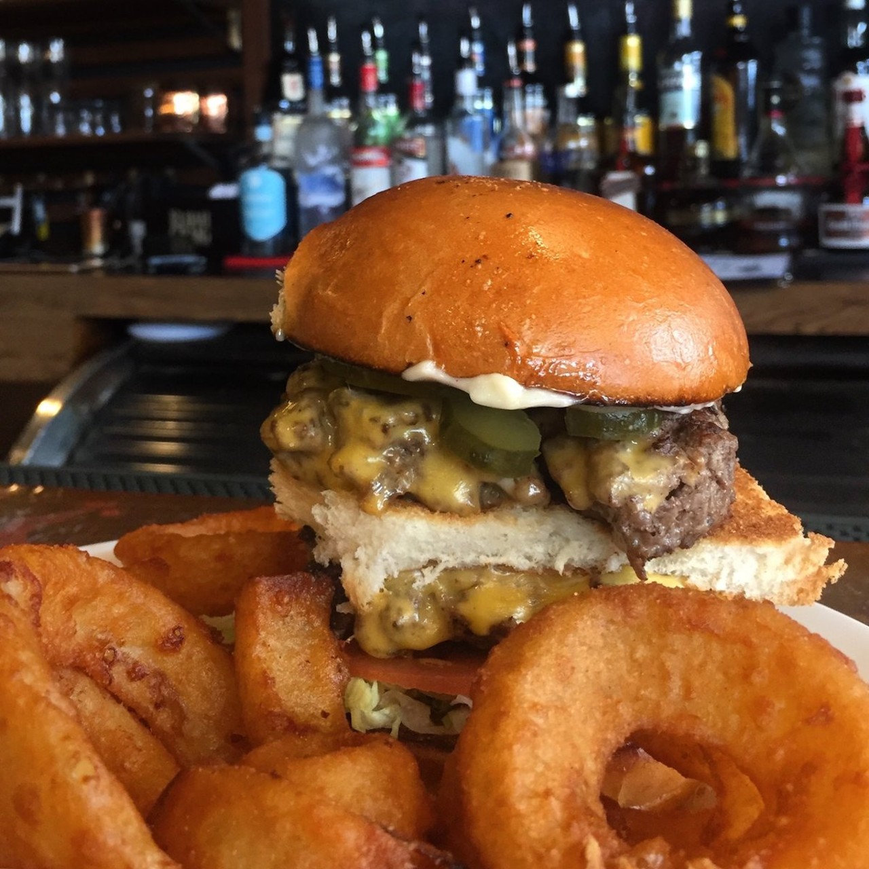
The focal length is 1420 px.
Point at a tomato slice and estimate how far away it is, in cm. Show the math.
Position in the image: (419, 670)
Edge pixels: (347, 664), (476, 673)
Span in pixels = √((476 − 347)² + (673 − 664)²) = 129 px
Actual span ≈ 3.0 cm
Depth = focal length × actual span / span in pixels = 1420 × 3.0 / 129 = 33.0 cm
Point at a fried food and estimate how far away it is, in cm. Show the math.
Position in the image: (212, 555)
Edge pixels: (125, 565), (304, 545)
Span in pixels = √((304 − 125)² + (565 − 545)²) = 180 px
Actual span ≈ 4.4 cm
Depth = focal length × actual span / span in pixels = 1420 × 4.4 / 180 = 34.7 cm
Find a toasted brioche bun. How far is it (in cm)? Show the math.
Position in the image: (558, 543)
Edge pixels: (275, 508), (840, 565)
Span in pixels = √((840 − 275)² + (565 − 508)²) = 568 px
Actual span ≈ 13.0 cm
Depth = focal length × actual span / span in pixels = 1420 × 13.0 / 568 = 32.5 cm
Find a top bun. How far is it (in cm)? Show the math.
Position in the image: (515, 294)
Edge pixels: (289, 263), (745, 332)
Span in pixels = √((745 − 289)² + (332 − 263)²) = 461 px
Actual span ≈ 10.0 cm
Depth = focal length × actual span / span in pixels = 1420 × 10.0 / 461 = 30.8 cm
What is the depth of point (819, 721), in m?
0.27
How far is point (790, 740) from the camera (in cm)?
27.3
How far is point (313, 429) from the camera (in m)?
0.32
